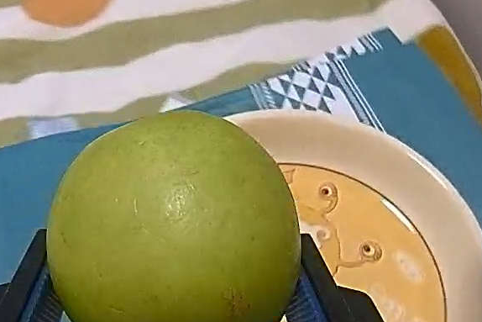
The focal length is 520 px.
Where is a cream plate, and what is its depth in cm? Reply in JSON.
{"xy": [457, 219], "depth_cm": 24.1}
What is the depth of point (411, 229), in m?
0.262
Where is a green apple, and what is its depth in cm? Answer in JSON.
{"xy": [173, 240], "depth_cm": 8.0}
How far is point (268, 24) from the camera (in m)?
0.651
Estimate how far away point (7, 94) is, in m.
0.581
